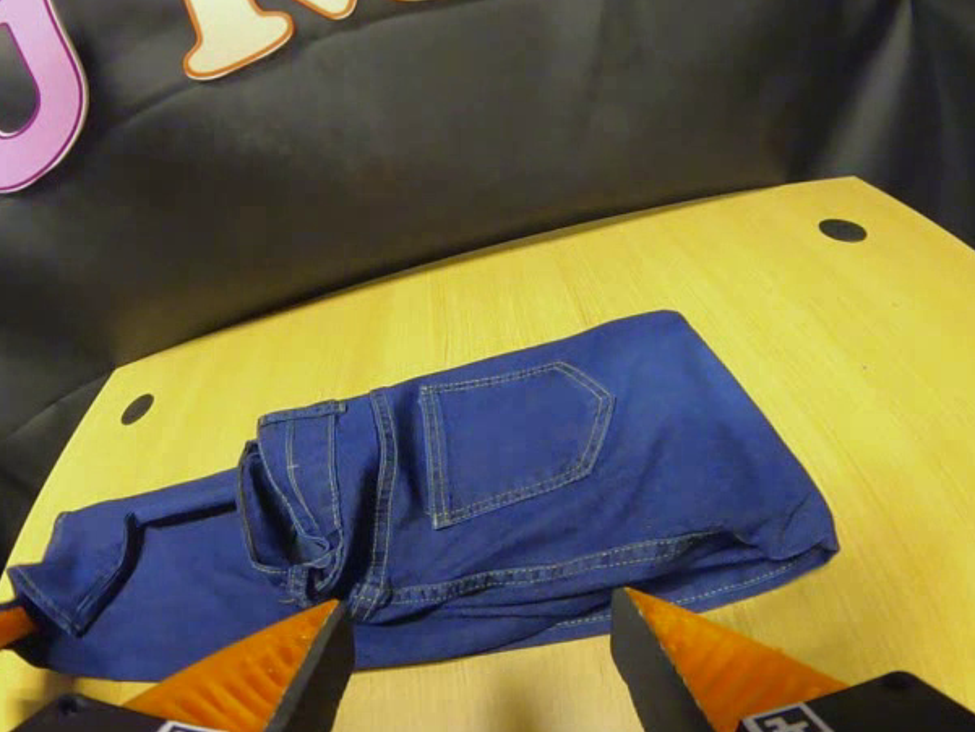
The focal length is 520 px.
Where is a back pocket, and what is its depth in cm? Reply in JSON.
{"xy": [513, 426], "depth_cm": 34.1}
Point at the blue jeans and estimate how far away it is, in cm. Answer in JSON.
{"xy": [571, 469], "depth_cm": 30.0}
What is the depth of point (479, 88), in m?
0.46
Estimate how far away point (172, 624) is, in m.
0.28
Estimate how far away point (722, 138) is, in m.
0.51
